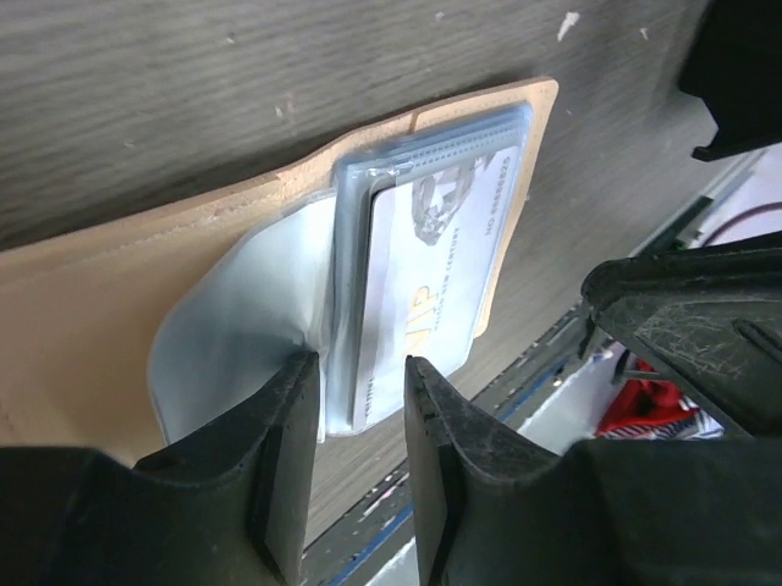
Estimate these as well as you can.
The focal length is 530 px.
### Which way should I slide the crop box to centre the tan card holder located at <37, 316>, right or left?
left

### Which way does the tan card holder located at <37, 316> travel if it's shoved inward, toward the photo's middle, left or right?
right

